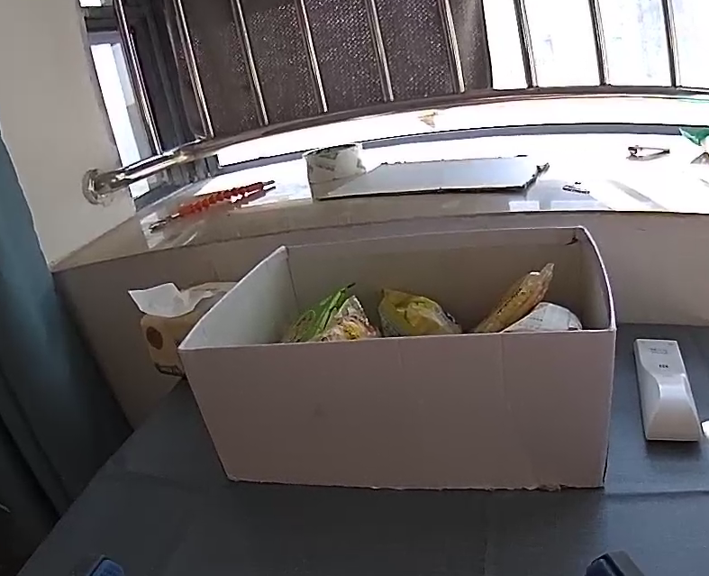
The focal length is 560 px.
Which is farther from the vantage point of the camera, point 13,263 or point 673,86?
point 673,86

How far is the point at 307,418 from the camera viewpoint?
1.185 ft

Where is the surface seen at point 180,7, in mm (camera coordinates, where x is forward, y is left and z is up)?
(992, 341, 587)

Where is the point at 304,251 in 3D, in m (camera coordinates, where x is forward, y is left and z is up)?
(0.537, 0.048, 0.036)

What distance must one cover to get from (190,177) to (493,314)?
3.233ft

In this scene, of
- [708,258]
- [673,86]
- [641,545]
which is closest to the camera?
[641,545]

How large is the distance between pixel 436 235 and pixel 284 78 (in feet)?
2.16

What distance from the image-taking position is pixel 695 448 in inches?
13.36

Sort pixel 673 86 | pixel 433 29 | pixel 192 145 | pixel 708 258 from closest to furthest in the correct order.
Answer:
1. pixel 708 258
2. pixel 673 86
3. pixel 433 29
4. pixel 192 145

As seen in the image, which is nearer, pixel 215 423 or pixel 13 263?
pixel 215 423

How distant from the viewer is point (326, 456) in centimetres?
37.2

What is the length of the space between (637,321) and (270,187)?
2.058ft

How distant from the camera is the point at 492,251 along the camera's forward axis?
0.49 meters

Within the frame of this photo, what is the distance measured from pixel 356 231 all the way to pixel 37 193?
0.55 meters

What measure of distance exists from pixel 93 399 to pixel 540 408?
2.238 ft

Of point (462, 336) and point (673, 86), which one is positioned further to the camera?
point (673, 86)

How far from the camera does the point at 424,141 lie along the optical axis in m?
1.06

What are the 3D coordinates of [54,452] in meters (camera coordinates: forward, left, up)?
(0.717, 0.452, -0.228)

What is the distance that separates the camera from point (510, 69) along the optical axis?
2.940ft

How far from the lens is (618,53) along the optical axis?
80.9 cm

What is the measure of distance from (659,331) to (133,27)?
3.715 ft

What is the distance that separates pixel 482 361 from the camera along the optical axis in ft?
1.03

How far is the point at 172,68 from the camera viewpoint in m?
1.08
